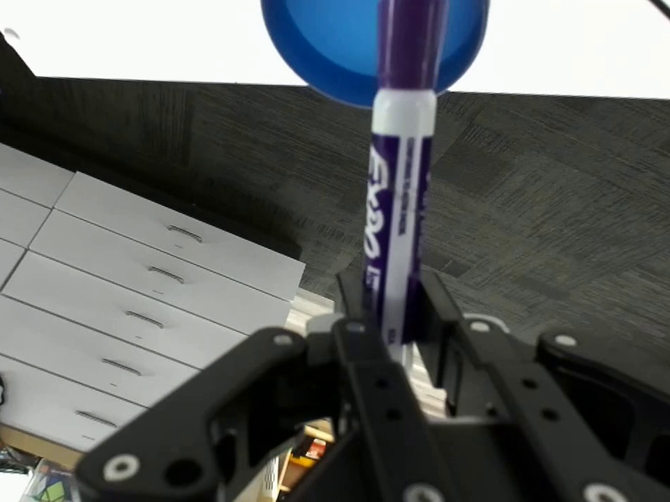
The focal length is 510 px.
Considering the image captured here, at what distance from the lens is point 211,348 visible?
1.45 meters

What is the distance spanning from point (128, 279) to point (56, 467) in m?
0.52

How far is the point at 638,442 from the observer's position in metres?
0.11

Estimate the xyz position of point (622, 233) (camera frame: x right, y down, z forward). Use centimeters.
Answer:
(67.0, -4.0, 125.4)

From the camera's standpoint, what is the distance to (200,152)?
1.43 meters

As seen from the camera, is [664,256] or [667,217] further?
[664,256]

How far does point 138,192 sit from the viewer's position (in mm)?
1583

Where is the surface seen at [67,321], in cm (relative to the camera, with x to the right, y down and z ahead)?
(-73.3, 19.4, 135.0)

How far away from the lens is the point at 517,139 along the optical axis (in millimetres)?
1090

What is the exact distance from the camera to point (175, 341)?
1418mm

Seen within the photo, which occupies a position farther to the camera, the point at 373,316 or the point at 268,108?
the point at 268,108

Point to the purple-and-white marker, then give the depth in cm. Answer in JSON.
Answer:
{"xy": [402, 195], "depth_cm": 14.0}

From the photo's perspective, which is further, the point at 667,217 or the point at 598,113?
the point at 667,217

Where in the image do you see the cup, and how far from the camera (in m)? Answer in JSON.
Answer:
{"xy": [321, 42], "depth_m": 0.192}

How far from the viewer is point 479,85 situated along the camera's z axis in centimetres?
27.9

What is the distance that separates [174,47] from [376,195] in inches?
8.95

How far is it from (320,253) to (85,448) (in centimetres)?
90.2

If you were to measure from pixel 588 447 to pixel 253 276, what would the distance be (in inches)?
59.79

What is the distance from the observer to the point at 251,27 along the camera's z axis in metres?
0.28
